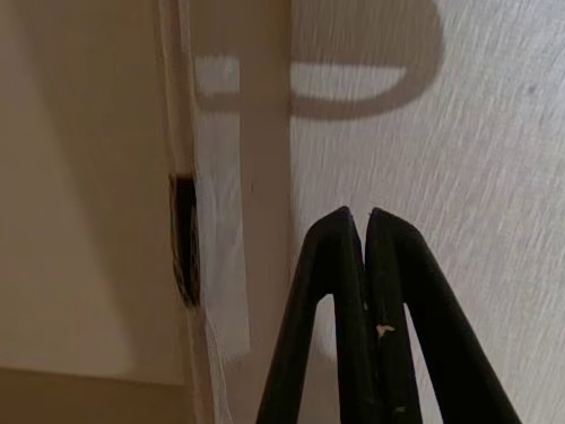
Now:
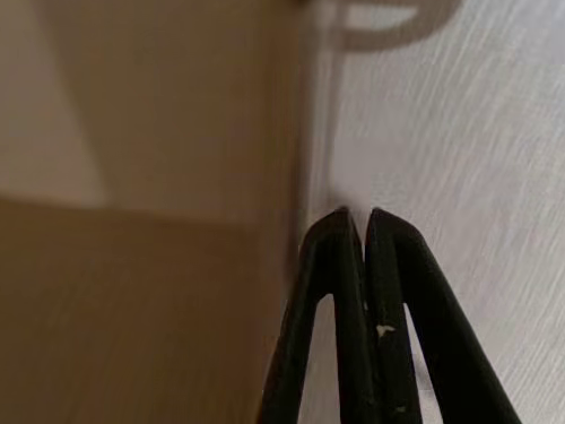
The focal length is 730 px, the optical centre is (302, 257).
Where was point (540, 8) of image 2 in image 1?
[484, 226]
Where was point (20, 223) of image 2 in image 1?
[67, 392]
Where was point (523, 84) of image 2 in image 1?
[476, 281]
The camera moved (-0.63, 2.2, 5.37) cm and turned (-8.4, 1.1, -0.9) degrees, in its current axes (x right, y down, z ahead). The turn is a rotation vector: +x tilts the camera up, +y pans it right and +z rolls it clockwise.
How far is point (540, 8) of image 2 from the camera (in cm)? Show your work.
In image 1: (484, 226)
Lens distortion: small
With the camera's turn undone = (484, 226) rotated by (8.4, -1.1, 0.9) degrees = (473, 121)
Parallax in y = 121 - 8 = 113 px
Pixels from centre = 121 - 257 = -136 px
Depth = (focal length * move down - pixels from centre * move ahead) / parallax = (730 * 2.2 - (-136) * 5.37) / 113 = (1606 - (-730.32)) / 113 = 2336.32 / 113 = 20.7 cm
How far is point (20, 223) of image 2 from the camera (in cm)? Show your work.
In image 1: (67, 392)
Lens distortion: small
With the camera's turn undone = (67, 392) rotated by (8.4, -1.1, 0.9) degrees = (54, 280)
Parallax in y = 280 - 223 = 57 px
Pixels from centre = 280 - 257 = 23 px
Depth = (focal length * move down - pixels from centre * move ahead) / parallax = (730 * 2.2 - 23 * 5.37) / 57 = (1606 - 123.51) / 57 = 1482.49 / 57 = 26.0 cm
